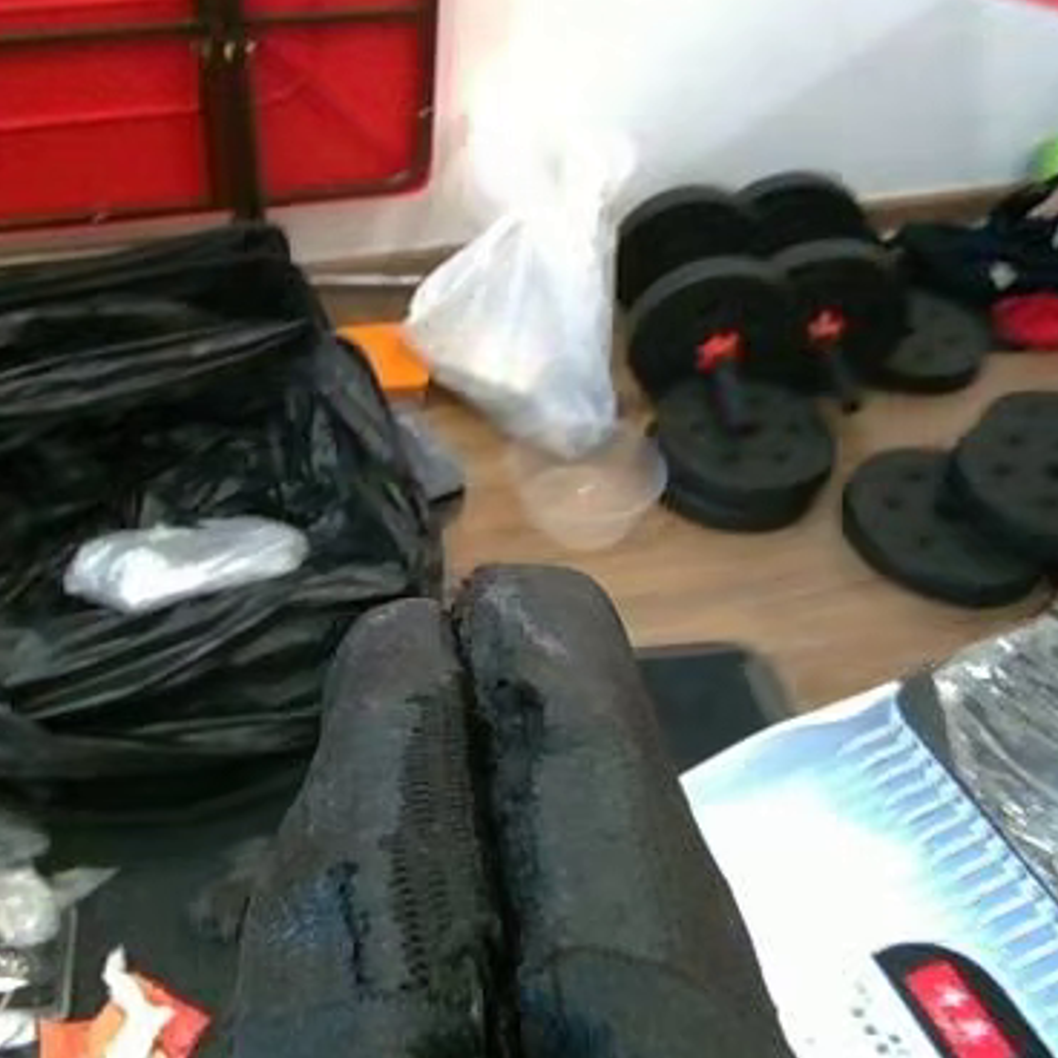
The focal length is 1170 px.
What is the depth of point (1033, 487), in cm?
124.3
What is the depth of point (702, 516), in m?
1.287
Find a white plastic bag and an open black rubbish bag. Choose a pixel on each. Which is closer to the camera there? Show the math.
White plastic bag: pixel (527, 320), depth: about 135.8 cm
Open black rubbish bag: pixel (67, 521), depth: about 109.8 cm
Comparison: 109.8 < 135.8
Closer: open black rubbish bag
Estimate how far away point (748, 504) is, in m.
1.258
